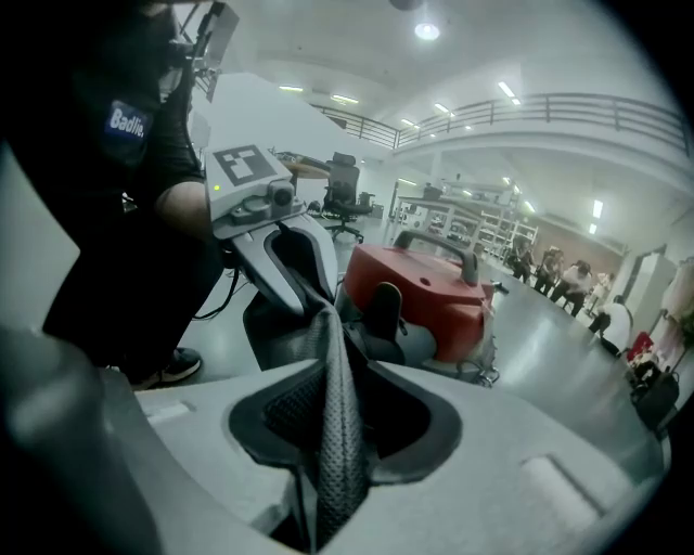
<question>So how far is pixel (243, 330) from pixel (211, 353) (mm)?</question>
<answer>131 mm</answer>
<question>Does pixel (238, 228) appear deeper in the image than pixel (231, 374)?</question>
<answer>no</answer>
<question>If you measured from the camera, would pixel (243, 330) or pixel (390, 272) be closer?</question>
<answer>pixel (390, 272)</answer>
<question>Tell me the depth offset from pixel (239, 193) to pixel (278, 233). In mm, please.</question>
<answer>33 mm</answer>
